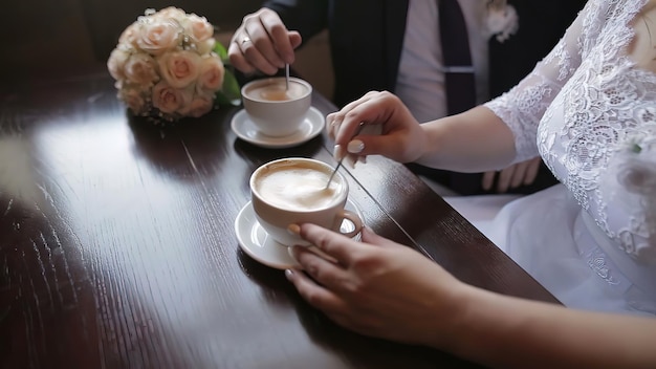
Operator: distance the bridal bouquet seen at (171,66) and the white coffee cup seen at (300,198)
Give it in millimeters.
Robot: 386
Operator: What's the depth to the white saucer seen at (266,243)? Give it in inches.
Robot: 35.4
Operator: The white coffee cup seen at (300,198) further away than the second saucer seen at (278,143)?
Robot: No
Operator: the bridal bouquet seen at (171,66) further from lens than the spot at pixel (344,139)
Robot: Yes
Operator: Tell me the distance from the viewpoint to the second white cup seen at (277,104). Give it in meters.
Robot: 1.104
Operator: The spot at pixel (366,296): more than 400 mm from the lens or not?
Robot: Yes
